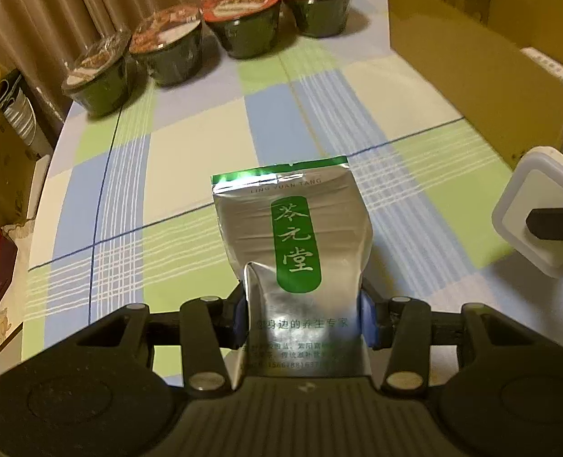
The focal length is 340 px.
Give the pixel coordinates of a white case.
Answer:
[538, 187]

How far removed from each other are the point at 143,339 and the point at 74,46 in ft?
5.239

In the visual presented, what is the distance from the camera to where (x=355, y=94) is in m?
0.412

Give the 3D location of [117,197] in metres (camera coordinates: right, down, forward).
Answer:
(-0.211, -0.036, 0.399)

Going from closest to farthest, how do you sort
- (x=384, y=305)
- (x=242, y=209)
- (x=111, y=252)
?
1. (x=384, y=305)
2. (x=242, y=209)
3. (x=111, y=252)

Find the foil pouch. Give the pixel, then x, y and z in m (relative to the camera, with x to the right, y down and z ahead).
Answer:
(297,240), at (0.007, 0.005, 0.148)

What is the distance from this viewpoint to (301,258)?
5.52 inches

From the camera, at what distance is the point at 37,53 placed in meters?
1.093

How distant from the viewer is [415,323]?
0.086 metres

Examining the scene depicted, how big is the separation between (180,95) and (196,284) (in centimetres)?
33.8

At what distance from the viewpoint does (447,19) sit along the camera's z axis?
285mm

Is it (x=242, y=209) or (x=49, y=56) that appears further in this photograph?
(x=49, y=56)

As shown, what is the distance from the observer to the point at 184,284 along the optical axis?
0.310m

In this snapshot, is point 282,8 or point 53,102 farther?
point 53,102

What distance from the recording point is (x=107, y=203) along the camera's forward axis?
1.303 ft

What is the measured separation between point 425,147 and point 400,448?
13.73 inches

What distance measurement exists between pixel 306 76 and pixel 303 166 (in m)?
0.326

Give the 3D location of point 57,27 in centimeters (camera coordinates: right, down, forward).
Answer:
(-99.9, -83.2, 103.2)

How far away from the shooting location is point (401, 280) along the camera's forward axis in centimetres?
26.6

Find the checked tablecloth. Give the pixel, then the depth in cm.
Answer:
[186,149], 41.8 cm
